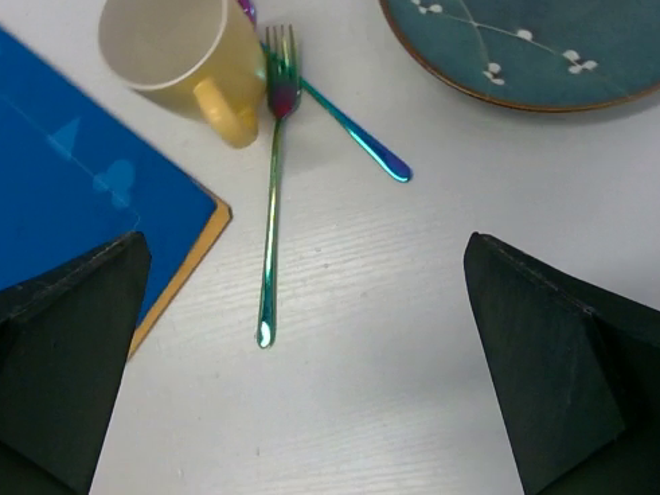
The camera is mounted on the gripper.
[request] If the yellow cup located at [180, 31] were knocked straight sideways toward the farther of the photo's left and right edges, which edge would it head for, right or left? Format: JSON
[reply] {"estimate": "right"}
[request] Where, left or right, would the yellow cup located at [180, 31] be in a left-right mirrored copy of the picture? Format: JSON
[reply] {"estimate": "right"}
